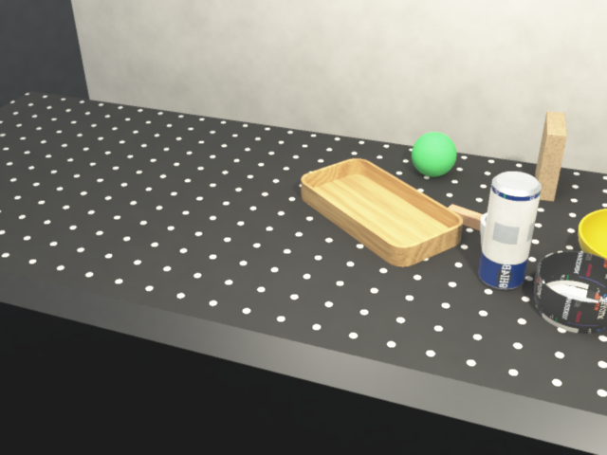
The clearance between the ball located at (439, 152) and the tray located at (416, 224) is 5 centimeters.
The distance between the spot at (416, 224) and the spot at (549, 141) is 21 centimeters.
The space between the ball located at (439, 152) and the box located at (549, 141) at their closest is 12 centimeters.
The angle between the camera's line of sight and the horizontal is 32 degrees.
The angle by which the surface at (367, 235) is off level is 89 degrees.
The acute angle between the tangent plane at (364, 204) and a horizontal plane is 0 degrees.
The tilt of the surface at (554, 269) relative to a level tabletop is 85 degrees.
